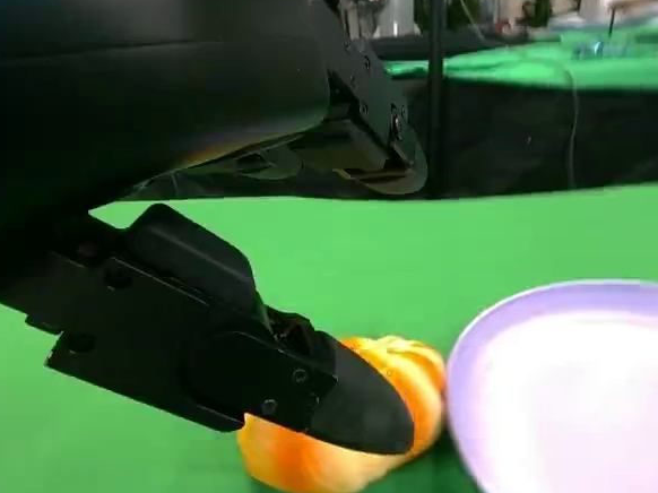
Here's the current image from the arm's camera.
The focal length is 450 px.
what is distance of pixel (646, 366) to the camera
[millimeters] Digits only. 230
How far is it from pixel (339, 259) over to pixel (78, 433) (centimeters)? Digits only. 22.9
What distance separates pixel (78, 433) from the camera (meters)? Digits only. 0.243
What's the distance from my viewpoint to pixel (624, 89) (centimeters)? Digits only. 70.2
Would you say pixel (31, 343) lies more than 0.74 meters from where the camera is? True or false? false
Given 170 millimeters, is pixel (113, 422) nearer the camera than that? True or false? false
